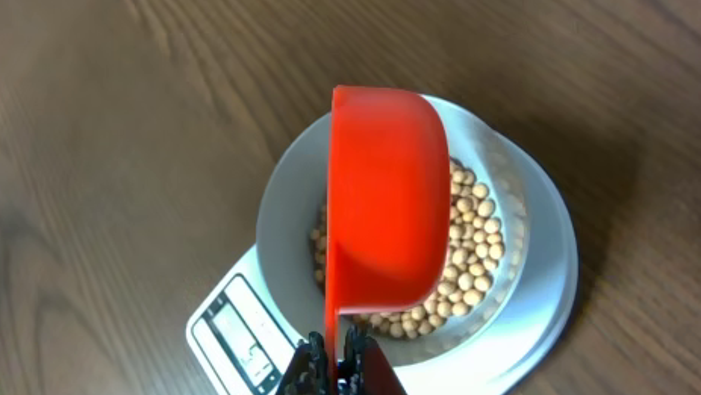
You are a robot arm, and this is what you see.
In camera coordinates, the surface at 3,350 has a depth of 15.3 inches.
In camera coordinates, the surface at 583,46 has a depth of 11.1 inches.
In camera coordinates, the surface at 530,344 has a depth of 8.6 inches.
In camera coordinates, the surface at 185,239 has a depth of 13.8 inches.
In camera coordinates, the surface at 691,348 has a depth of 9.0 inches.
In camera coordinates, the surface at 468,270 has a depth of 9.0 inches.
